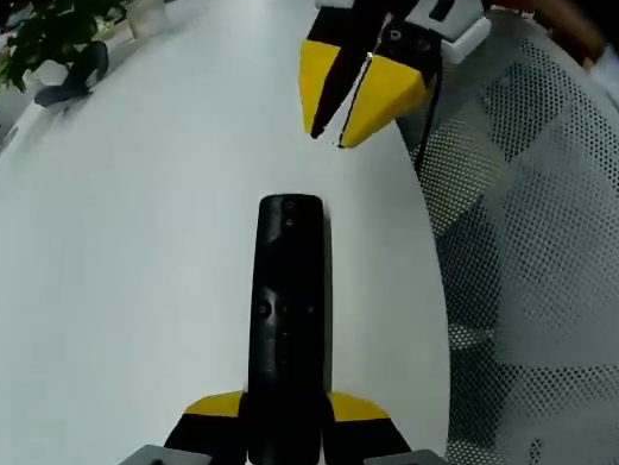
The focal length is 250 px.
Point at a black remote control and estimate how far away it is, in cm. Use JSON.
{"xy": [285, 401], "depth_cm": 10.9}
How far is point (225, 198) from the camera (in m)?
0.17
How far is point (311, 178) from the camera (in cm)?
17.4
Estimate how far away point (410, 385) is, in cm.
13.3
